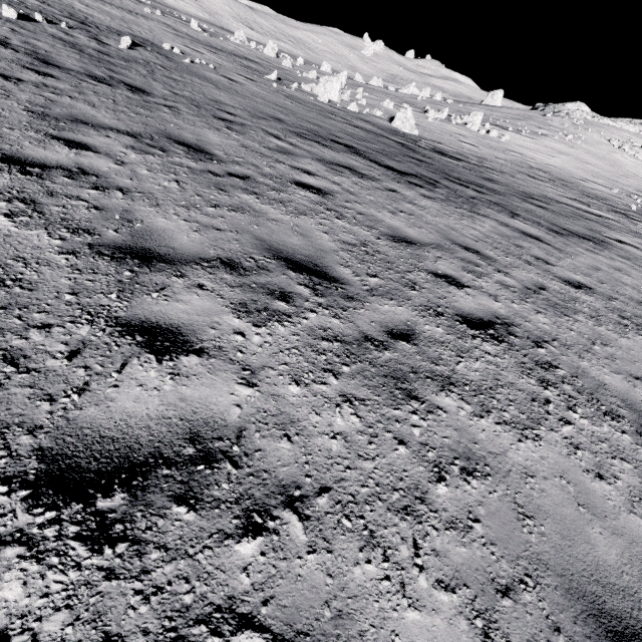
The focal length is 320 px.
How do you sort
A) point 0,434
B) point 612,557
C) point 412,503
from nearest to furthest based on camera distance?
point 0,434
point 412,503
point 612,557

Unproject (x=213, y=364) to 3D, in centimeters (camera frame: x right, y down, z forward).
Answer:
(-81, 33, 240)

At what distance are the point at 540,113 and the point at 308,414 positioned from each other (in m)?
65.6

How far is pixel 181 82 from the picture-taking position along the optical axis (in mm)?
10461

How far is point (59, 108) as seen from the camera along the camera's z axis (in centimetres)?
548

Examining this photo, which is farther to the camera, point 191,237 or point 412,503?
point 191,237

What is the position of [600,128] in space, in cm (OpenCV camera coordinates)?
(4088, -2811, 4697)

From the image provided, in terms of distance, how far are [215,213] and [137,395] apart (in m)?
2.94

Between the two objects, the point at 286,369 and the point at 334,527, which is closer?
the point at 334,527

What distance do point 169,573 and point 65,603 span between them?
0.38 metres

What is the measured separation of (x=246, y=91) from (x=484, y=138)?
2397cm

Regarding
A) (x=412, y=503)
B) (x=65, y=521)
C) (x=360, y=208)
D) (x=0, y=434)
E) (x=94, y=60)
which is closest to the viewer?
(x=65, y=521)

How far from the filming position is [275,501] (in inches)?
71.4

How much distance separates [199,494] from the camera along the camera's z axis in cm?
173

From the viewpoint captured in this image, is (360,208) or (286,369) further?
(360,208)

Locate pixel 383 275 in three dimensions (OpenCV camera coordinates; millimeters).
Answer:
(853, -621, 4367)

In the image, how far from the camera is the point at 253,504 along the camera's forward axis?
1.77 meters

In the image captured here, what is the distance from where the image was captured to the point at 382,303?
12.5ft

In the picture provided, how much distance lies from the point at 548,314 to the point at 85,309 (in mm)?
5976

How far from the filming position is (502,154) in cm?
2442

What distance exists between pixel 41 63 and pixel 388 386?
10434mm

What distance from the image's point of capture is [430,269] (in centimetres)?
502

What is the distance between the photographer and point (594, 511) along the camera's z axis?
7.97 feet
